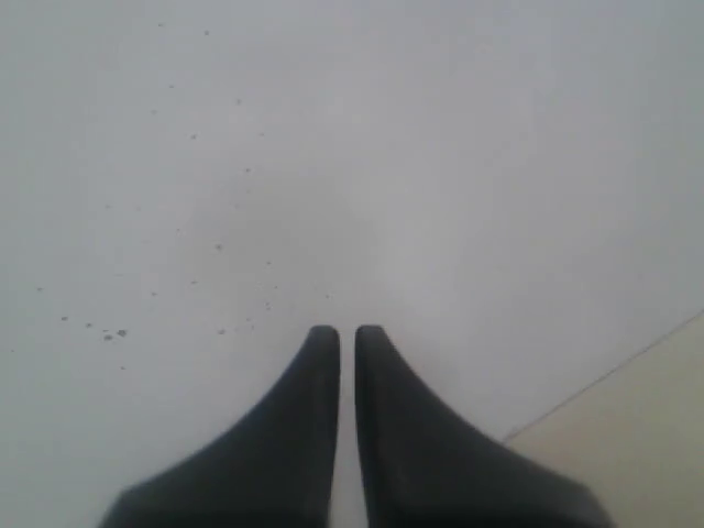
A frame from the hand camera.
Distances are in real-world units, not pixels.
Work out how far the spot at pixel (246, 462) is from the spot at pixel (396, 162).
Approximately 0.36 m.

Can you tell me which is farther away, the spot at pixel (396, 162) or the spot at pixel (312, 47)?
The spot at pixel (396, 162).

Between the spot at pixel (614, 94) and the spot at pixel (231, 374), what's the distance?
Approximately 0.40 m.

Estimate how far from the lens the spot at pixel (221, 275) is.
Approximately 0.38 m.

